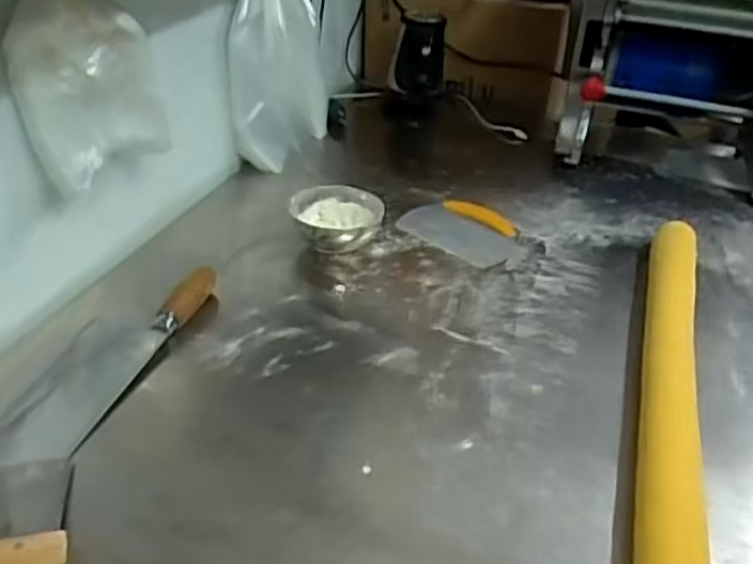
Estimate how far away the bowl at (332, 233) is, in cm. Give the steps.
Endpoints: (289, 212), (384, 212)
True size: about 12.0 cm
Size in the image = 384 - 289 = 95 px
Focal length: about 740 px
Distance = focal length * true size / size in the image = 740 * 12.0 / 95 = 93.5 cm
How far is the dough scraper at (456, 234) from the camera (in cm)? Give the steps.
Endpoints: (413, 208), (515, 255)
True size: about 15.1 cm
Size in the image = sqrt((515 - 413)^2 + (255 - 208)^2) = 112 px
Distance = focal length * true size / size in the image = 740 * 15.1 / 112 = 99.8 cm
